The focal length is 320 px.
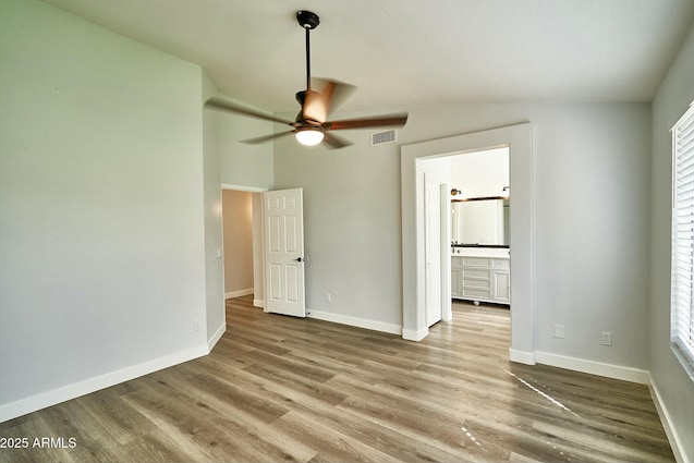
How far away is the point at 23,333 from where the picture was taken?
99.8 inches

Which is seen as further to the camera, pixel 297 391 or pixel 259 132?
pixel 259 132

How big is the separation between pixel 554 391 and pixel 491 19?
2970 millimetres

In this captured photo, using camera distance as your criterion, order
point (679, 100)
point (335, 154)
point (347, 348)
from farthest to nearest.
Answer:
point (335, 154) → point (347, 348) → point (679, 100)

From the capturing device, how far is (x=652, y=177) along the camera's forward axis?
2.76m

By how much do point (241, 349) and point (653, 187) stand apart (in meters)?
4.44

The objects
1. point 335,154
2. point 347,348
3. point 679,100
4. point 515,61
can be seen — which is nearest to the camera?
point 679,100

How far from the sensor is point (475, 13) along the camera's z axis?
1977 millimetres

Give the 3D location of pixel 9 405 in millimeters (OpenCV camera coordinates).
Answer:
(-2618, 1351, 2462)

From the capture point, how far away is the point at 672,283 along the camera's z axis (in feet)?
7.05

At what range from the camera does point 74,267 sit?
9.14 ft

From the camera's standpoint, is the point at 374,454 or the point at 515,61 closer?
the point at 374,454

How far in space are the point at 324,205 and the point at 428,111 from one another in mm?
2047

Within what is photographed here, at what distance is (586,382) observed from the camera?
293 cm

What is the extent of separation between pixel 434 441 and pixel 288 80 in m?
3.74

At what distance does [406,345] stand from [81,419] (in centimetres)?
315

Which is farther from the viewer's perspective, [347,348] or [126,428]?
[347,348]

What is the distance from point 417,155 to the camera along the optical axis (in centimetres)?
398

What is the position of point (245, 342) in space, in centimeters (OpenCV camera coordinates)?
(-130, 142, 407)

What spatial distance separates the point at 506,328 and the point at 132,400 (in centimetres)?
444

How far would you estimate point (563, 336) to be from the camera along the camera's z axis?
3.24 m

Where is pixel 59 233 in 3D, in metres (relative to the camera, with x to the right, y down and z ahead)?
(-2.45, 0.02, 2.70)

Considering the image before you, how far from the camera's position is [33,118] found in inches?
101
